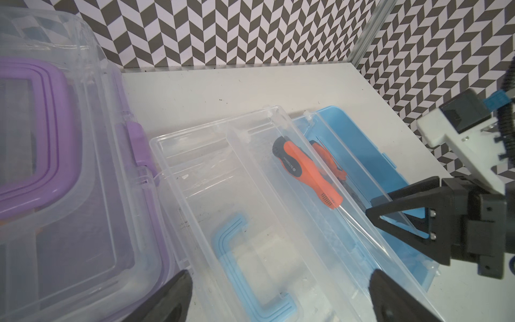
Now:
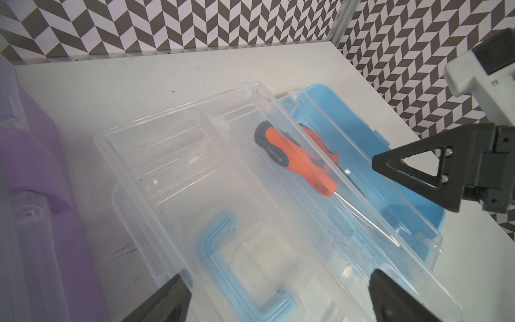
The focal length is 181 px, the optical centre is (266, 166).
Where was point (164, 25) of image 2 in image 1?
[215, 45]
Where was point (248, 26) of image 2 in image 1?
[281, 47]
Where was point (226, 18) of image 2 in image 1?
[264, 41]
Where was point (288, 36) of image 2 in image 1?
[313, 57]
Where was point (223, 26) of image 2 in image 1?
[260, 47]
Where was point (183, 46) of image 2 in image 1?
[226, 62]
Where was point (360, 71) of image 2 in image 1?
[377, 90]
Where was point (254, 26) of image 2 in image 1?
[286, 48]
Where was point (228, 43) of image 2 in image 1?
[263, 61]
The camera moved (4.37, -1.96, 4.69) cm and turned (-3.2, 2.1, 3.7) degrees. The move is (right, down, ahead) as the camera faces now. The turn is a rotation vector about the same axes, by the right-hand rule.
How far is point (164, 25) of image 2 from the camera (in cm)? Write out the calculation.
In image 1: (215, 45)
Lens distortion: small, but non-square pixels can throw off triangulation
Estimated depth: about 33.6 cm
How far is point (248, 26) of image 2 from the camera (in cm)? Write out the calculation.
In image 1: (281, 47)
Lens distortion: small, but non-square pixels can throw off triangulation
Estimated depth: about 43.0 cm
